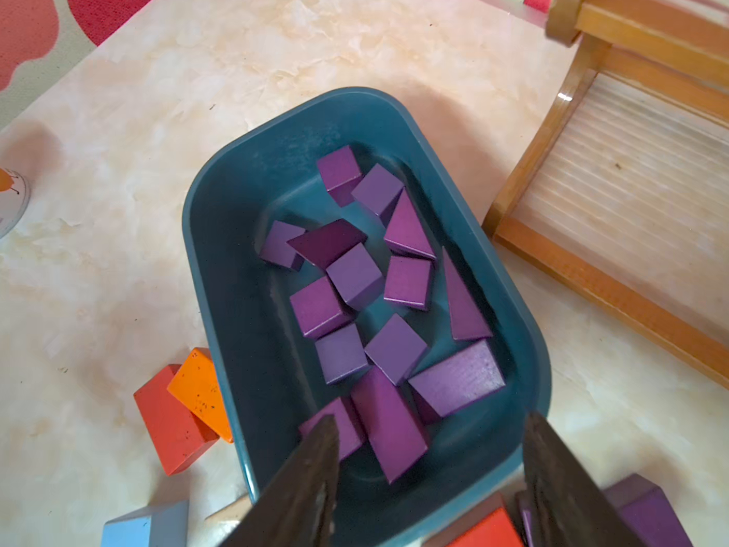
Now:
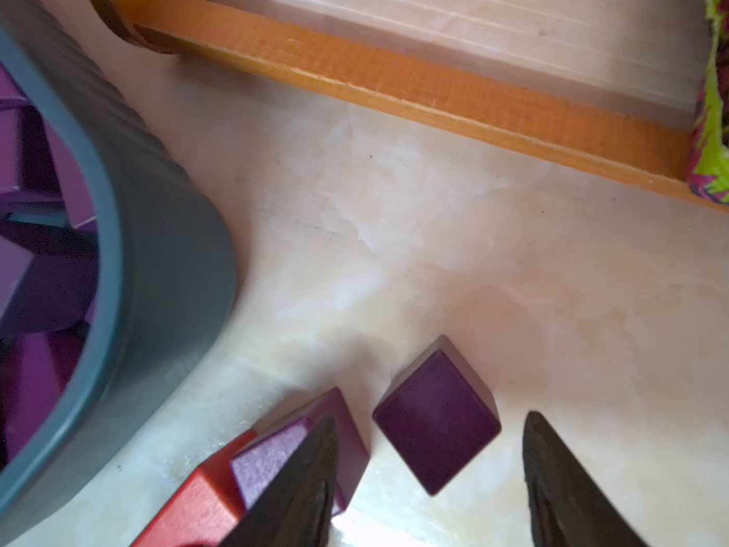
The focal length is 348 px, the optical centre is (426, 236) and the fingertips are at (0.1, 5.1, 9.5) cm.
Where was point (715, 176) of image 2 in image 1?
out of view
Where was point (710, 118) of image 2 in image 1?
out of view
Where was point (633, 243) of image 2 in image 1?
out of view
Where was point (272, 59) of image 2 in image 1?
[574, 280]
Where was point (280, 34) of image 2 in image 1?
[576, 264]
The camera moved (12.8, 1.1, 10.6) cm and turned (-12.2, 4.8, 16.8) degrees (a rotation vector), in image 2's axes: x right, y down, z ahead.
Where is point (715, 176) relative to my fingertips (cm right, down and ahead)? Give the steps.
In image 1: out of view, so can't triangulate
Estimated depth ≈ 8.8 cm
Right of the camera = (x - centre x) × depth / focal length = (715 - 426) × 8.8 / 348 = 7.3 cm
Down from the camera = (y - centre y) × depth / focal length = (176 - 236) × 8.8 / 348 = -1.5 cm
Offset = (right, down, depth) - fingertips = (7.3, -1.5, 8.8) - (0.1, 5.1, 9.5) = (7.2, -6.6, -0.7) cm
Between the fingers? no
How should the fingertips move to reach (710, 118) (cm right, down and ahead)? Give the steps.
In image 1: out of view, so can't triangulate
Estimated depth ≈ 9.2 cm
Right of the camera ≈ 7.6 cm
Down from the camera ≈ -2.9 cm
Offset = (right, down, depth) - fingertips = (7.6, -2.9, 9.2) - (0.1, 5.1, 9.5) = (7.5, -8.0, -0.3) cm
Between the fingers? no
